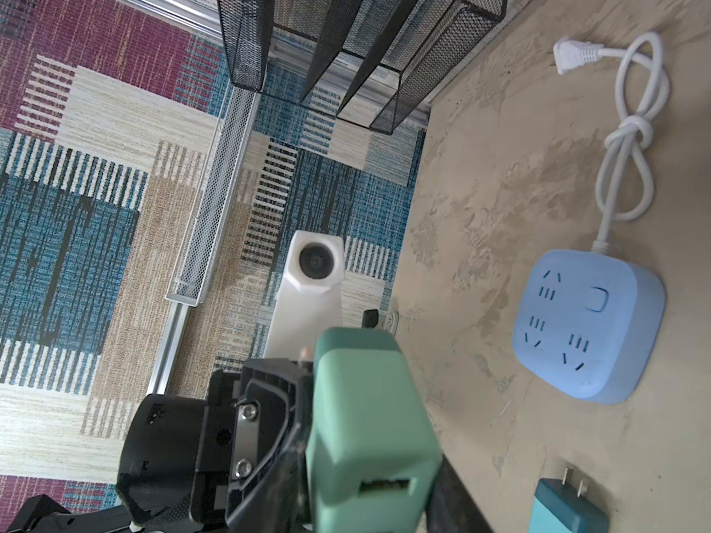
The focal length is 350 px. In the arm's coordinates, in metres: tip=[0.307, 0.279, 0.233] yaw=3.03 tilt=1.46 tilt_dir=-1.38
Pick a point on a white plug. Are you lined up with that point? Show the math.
White plug: pixel (576, 53)
Going straight down, the gripper lands at: (362, 470)
Error right in the image ≈ 0.080 m
Error up in the image ≈ 0.345 m
Image right, in the arm's axes = (cos(yaw), sin(yaw)) = (cos(3.03), sin(3.03)) = (-0.994, 0.111)
Image up, in the arm's axes = (-sin(yaw), cos(yaw)) = (-0.111, -0.994)
Move = error right × image right + error up × image up = 0.080 × (-0.994, 0.111) + 0.345 × (-0.111, -0.994) = (-0.118, -0.334) m
Goal = tip + move = (0.307, 0.279) + (-0.118, -0.334) = (0.189, -0.055) m
Distance to move = √((-0.118)² + (-0.334)²) = 0.354 m
Lined up (within 0.02 m)? 0.354 ≥ 0.02, so no
